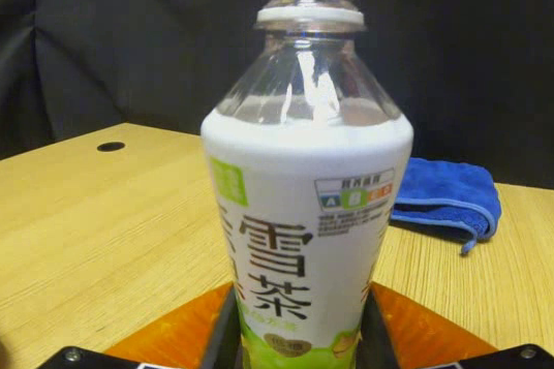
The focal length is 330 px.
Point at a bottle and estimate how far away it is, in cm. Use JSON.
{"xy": [306, 129], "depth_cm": 7.1}
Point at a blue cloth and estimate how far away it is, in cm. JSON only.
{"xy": [448, 198], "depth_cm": 26.3}
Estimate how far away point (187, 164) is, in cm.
44.9
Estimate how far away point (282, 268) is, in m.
0.084
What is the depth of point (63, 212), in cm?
30.9
